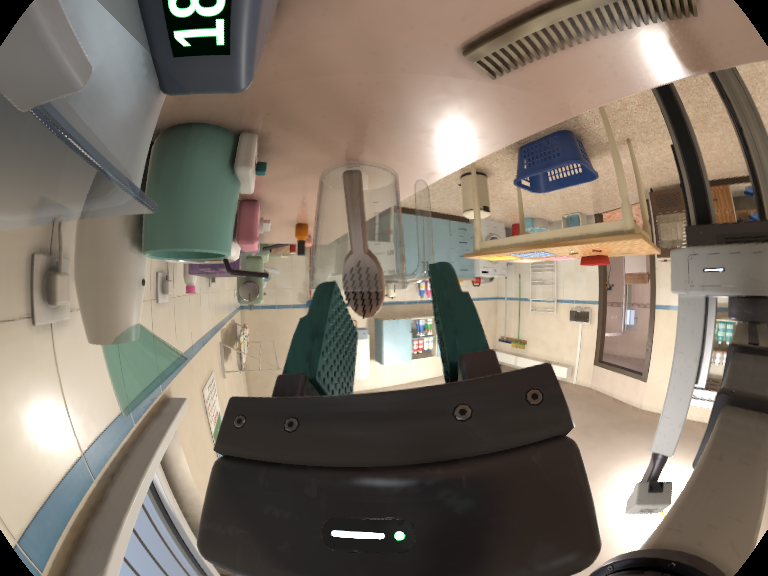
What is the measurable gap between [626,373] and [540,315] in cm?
173.6

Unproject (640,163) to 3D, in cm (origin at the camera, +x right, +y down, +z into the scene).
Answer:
(205.9, -99.9, 133.4)

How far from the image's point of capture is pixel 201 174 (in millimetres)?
174

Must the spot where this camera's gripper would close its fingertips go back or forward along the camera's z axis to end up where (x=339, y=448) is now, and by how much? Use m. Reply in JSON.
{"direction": "back", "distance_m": 0.076}

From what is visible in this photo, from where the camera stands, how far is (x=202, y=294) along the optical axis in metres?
1.100

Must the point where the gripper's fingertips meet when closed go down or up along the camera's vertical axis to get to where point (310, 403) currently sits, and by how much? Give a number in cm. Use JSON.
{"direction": "down", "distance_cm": 2.4}

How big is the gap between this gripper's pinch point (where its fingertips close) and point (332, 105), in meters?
0.161

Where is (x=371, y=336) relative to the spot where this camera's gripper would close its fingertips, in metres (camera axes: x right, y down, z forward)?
(-0.173, 0.655, 3.560)

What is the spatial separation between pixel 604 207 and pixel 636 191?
0.716 meters

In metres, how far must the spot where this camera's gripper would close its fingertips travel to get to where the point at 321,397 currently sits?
0.070

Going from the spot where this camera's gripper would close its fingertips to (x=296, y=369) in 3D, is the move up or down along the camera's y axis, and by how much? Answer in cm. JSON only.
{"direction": "down", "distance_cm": 2.0}

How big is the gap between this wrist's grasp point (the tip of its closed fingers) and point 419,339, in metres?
3.732

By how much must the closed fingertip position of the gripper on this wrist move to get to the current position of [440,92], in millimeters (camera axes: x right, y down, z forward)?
(38, -149, 29)

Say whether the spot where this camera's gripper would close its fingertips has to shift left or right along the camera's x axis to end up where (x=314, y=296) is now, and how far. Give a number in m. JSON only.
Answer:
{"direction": "left", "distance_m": 0.033}

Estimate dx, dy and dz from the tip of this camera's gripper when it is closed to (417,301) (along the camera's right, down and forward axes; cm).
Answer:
(49.0, 19.1, 386.2)

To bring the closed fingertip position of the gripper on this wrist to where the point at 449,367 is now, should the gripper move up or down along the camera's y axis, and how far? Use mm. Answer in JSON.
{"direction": "down", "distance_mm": 17}

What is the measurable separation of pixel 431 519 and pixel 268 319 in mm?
3405

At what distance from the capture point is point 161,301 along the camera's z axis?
572mm

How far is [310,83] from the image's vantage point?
0.483 feet

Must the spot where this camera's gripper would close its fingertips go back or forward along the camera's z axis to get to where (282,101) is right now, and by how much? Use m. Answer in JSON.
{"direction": "forward", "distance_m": 0.032}
